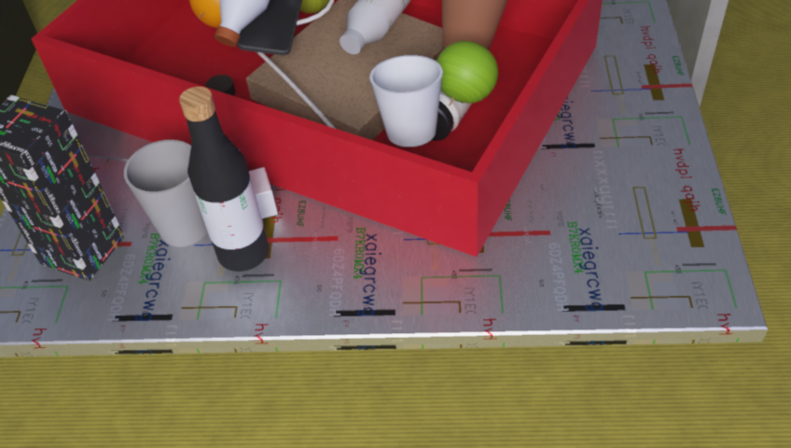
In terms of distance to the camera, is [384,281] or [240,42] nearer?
[384,281]

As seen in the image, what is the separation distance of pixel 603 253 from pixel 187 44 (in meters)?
0.661

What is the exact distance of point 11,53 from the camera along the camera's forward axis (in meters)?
2.432

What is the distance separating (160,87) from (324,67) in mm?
218

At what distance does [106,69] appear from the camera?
105.4 centimetres

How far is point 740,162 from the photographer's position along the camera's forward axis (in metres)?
2.121

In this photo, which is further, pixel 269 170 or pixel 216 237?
pixel 269 170

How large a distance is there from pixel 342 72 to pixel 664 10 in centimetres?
47.3

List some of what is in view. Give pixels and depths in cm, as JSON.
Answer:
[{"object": "bottle", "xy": [369, 22], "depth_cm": 112.4}]

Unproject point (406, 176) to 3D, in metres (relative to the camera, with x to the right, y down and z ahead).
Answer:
(0.011, -0.050, 0.929)

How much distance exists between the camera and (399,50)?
3.780 feet

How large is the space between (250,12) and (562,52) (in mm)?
393

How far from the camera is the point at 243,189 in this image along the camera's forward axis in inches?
35.49

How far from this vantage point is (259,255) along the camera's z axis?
979 millimetres

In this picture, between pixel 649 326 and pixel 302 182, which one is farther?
pixel 302 182

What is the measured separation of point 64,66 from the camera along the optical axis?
3.591ft

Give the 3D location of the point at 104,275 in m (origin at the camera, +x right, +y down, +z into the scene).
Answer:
(-0.328, 0.058, 0.991)

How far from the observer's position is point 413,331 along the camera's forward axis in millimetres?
917
